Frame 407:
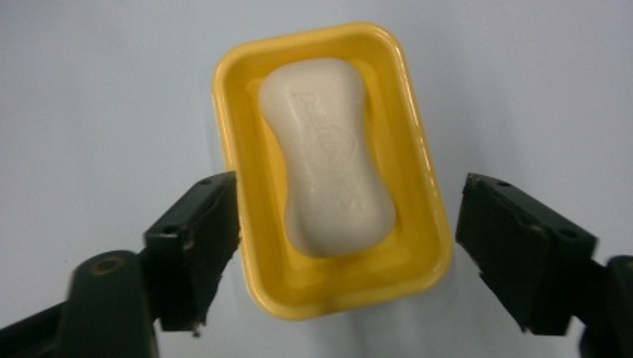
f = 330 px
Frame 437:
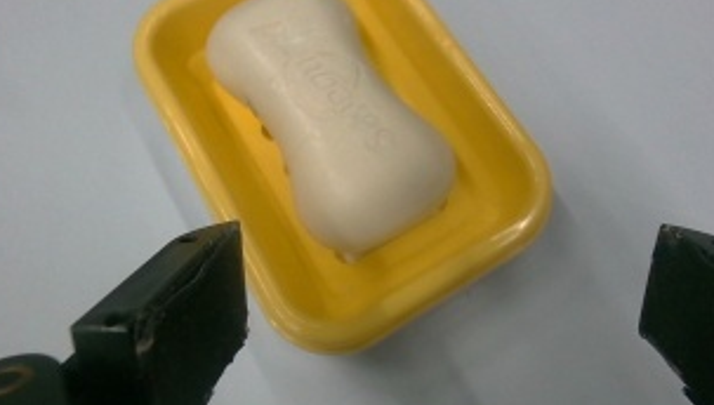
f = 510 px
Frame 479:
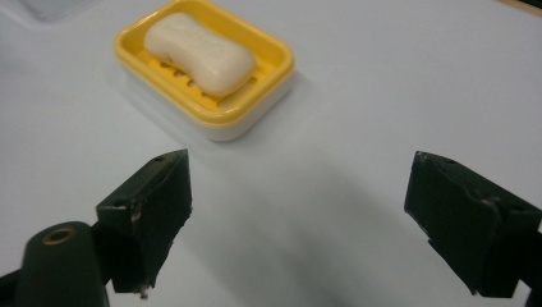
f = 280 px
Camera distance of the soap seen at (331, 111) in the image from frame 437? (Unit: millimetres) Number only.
154
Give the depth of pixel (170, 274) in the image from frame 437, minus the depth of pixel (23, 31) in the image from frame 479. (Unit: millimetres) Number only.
-199
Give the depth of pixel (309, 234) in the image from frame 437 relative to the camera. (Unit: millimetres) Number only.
157
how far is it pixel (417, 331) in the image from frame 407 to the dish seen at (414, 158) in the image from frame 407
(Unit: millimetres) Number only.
96
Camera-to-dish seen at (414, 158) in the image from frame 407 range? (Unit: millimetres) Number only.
153
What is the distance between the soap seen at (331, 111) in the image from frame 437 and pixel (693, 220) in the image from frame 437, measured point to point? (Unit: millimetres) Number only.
140
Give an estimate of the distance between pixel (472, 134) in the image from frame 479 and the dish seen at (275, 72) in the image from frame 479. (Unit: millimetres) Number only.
172
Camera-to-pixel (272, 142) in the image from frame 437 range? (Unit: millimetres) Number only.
184
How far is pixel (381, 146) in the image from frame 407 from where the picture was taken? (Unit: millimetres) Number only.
174
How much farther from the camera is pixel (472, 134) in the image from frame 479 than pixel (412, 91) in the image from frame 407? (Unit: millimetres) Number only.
77
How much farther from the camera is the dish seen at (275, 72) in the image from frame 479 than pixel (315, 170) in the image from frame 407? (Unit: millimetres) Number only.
64
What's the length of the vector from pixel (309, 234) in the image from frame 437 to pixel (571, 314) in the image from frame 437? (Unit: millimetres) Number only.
95
